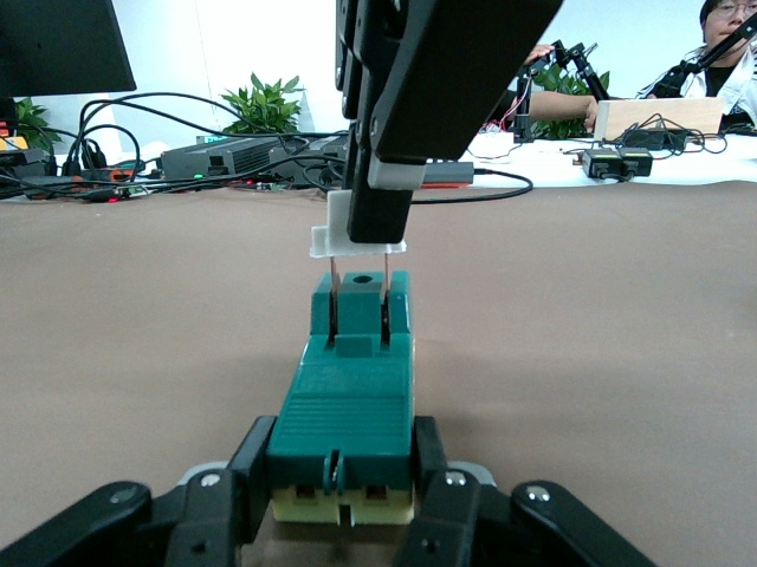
Teleop here, how wide is the switch so I can set the jaws? Answer in a sentence. The physical width of the switch comes out to 4.3 centimetres.
depth of the switch
Answer in a sentence. The camera depth at the switch is 15.3 centimetres.
Estimate the actual length of the switch. Answer in a sentence. Taking its longest dimension, the switch measures about 8.9 centimetres.
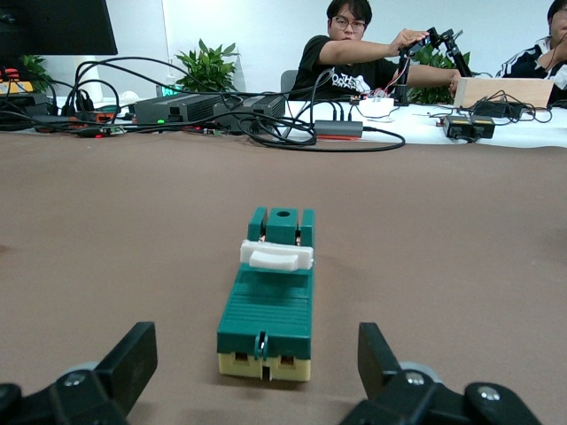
Teleop here, how wide is the load switch so I can set the jaws? Answer in a sentence. The physical width of the load switch comes out to 4.2 centimetres.
depth of the load switch
Answer in a sentence. The camera depth at the load switch is 16.9 centimetres.
Estimate the actual length of the load switch. Answer in a sentence. Taking its longest dimension, the load switch measures about 9.6 centimetres.
